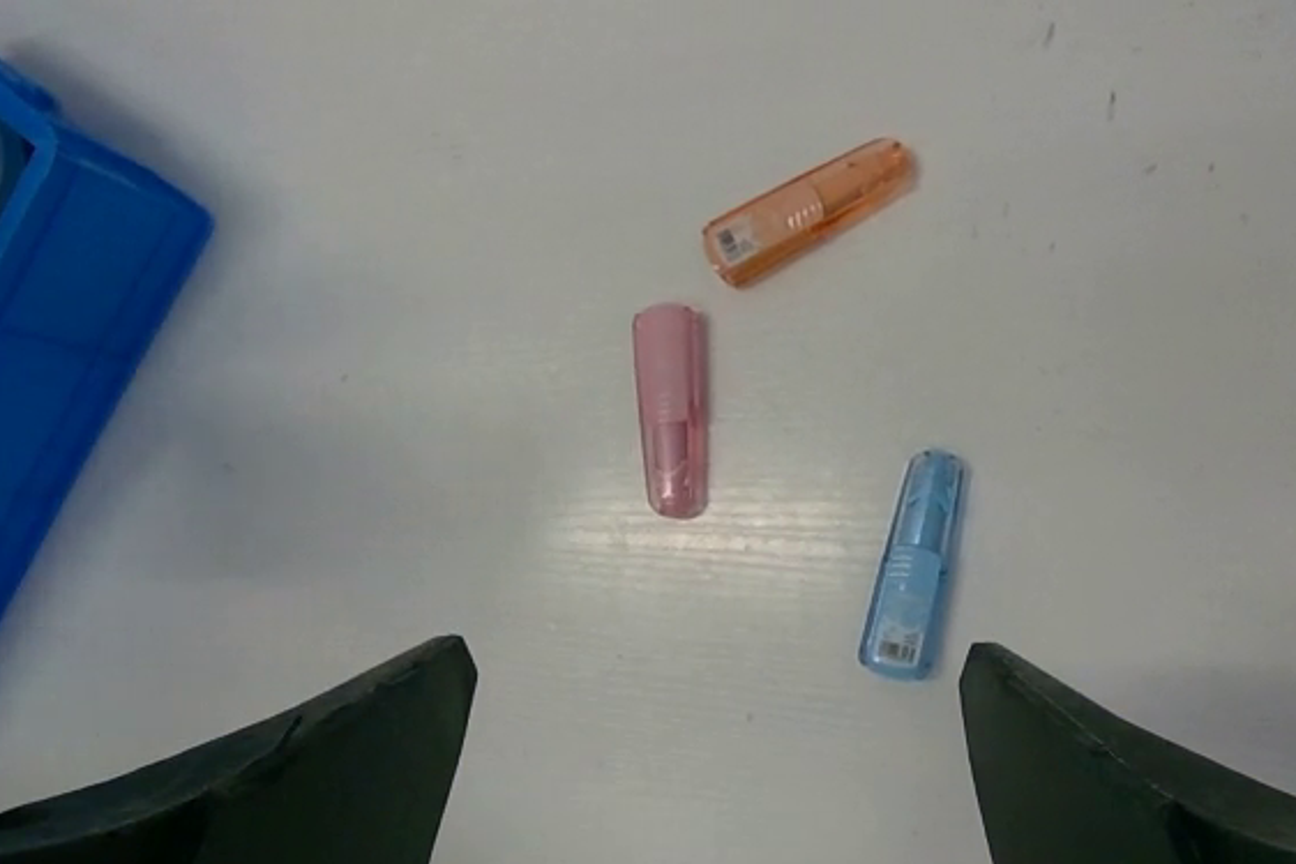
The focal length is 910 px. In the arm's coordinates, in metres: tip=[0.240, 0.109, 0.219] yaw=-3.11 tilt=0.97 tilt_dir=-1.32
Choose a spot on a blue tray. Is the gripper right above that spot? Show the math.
Blue tray: pixel (98, 240)
Where the gripper would land: (894, 632)
Error right in the picture ≈ -0.343 m
Error up in the picture ≈ 0.172 m
Picture right, in the arm's axes = (cos(yaw), sin(yaw)) = (cos(-3.11), sin(-3.11)) = (-1.000, -0.032)
Picture up, in the arm's axes = (-sin(yaw), cos(yaw)) = (0.032, -1.000)
Move = error right × picture right + error up × picture up = -0.343 × (-1.000, -0.032) + 0.172 × (0.032, -1.000) = (0.349, -0.161) m
Target = tip + move = (0.240, 0.109) + (0.349, -0.161) = (0.589, -0.052) m
Length of the move = √(0.349² + (-0.161)²) = 0.384 m
Lined up (within 0.02 m)? 0.384 ≥ 0.02, so no
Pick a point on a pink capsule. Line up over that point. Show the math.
Pink capsule: pixel (667, 328)
Where the gripper would land: (894, 632)
Error right in the picture ≈ -0.088 m
Error up in the picture ≈ 0.121 m
Picture right, in the arm's axes = (cos(yaw), sin(yaw)) = (cos(-3.11), sin(-3.11)) = (-1.000, -0.032)
Picture up, in the arm's axes = (-sin(yaw), cos(yaw)) = (0.032, -1.000)
Move = error right × picture right + error up × picture up = -0.088 × (-1.000, -0.032) + 0.121 × (0.032, -1.000) = (0.092, -0.118) m
Target = tip + move = (0.240, 0.109) + (0.092, -0.118) = (0.332, -0.009) m
Length of the move = √(0.092² + (-0.118)²) = 0.150 m
Lined up already (within 0.02 m)? 0.150 ≥ 0.02, so no
